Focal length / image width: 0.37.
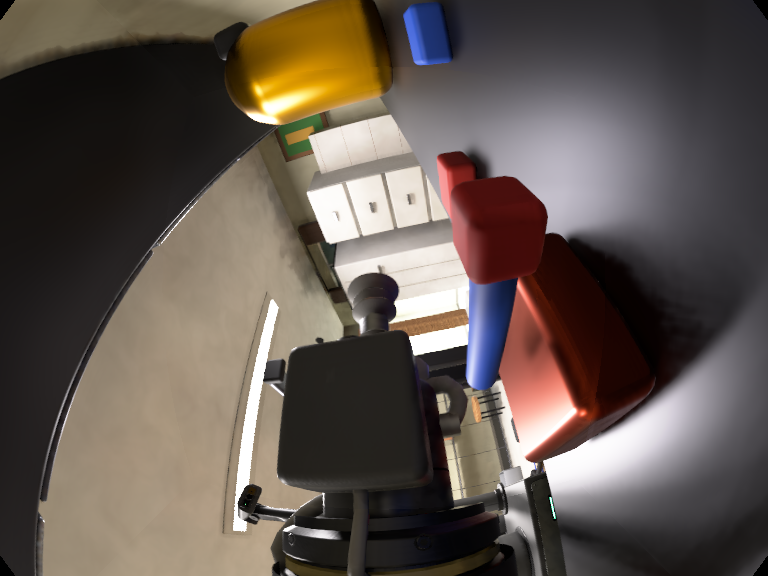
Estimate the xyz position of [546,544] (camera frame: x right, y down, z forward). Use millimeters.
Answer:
(267, 421, 269)

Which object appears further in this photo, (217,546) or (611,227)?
(217,546)

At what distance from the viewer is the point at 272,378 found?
86.57 inches

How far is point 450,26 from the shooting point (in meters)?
0.208

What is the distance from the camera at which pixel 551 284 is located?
12.9 centimetres

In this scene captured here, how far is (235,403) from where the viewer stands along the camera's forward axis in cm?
242.0

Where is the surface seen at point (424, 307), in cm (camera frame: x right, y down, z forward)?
(99.8, 48.0, 688.9)

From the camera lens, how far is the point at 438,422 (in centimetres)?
8.1

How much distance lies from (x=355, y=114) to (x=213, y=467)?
4750 mm

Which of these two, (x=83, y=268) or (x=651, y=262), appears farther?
(x=83, y=268)

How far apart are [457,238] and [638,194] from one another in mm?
89

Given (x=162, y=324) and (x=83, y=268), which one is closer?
(x=83, y=268)

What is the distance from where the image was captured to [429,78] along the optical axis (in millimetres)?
380

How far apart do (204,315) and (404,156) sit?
333.1cm

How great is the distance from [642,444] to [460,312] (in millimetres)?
5039

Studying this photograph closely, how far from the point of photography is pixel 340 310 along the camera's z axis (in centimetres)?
675.2

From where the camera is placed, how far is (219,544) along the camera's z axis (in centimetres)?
138.6

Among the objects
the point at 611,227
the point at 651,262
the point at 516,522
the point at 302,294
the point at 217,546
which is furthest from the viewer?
the point at 302,294

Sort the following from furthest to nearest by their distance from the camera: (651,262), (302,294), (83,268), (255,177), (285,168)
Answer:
(302,294), (285,168), (255,177), (83,268), (651,262)

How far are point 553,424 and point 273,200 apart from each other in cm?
488.5

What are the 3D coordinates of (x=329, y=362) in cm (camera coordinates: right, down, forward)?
(-1.3, 1.7, 6.4)

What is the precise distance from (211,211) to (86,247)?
2555 mm

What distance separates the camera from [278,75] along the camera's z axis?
0.635 m
